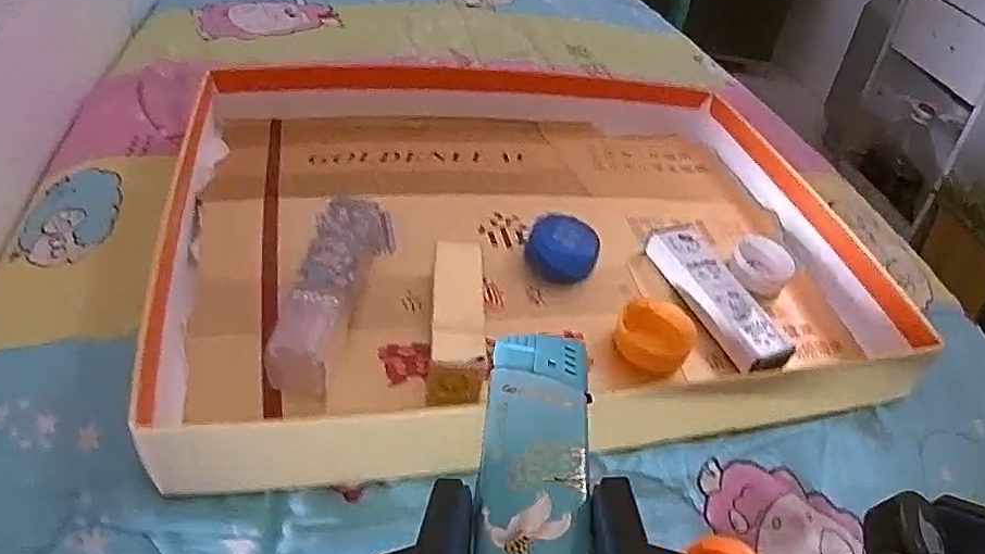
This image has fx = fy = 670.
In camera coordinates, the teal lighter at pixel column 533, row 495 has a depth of 116 mm.
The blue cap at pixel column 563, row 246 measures 29 mm across.
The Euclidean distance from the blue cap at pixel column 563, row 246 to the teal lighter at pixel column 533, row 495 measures 161 mm.
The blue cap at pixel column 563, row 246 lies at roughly 264 mm from the camera.
